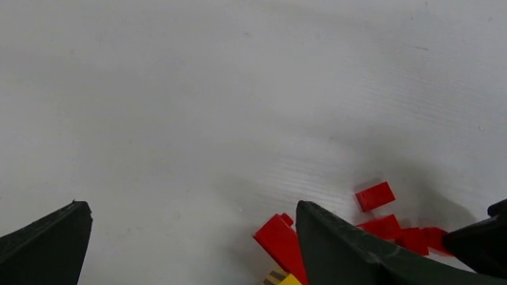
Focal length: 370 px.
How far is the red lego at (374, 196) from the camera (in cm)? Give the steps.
Real size ≈ 2.6 cm
Edge pixels: (359, 203), (391, 190)
Size in the image = √((391 − 359)² + (203 − 190)²) = 35 px
Depth = focal length × real size ÷ size in the image = 370 × 2.6 ÷ 35 = 27.5 cm
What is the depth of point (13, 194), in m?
0.301
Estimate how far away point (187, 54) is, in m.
0.321
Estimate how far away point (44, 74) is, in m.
0.321
